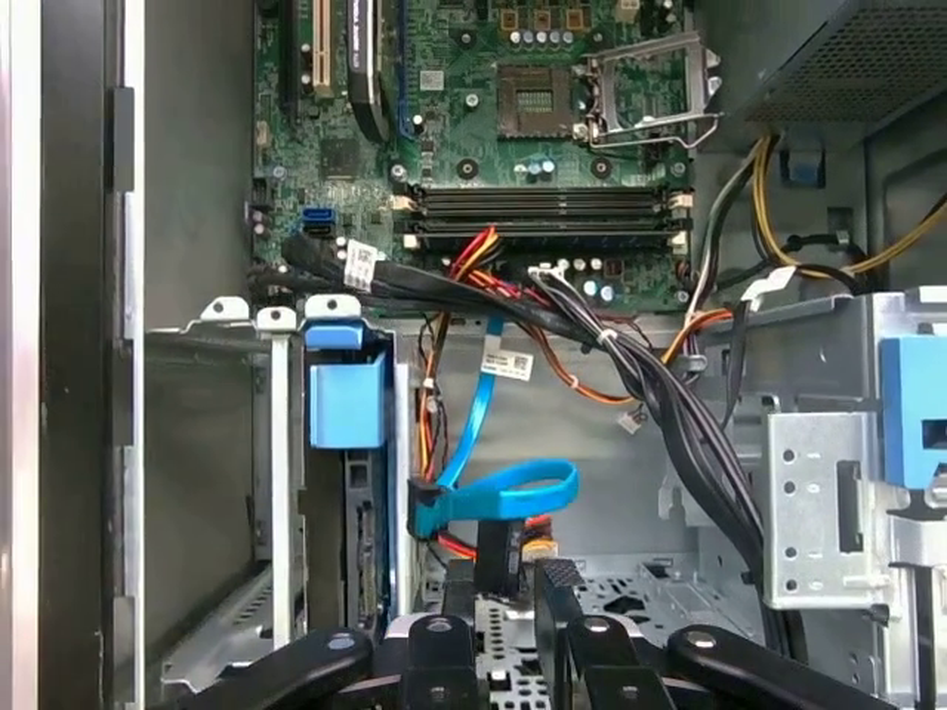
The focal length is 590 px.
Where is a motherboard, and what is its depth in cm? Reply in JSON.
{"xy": [425, 124], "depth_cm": 33.0}
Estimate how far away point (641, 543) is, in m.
0.340
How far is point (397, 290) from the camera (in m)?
0.256
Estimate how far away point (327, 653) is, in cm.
10.0
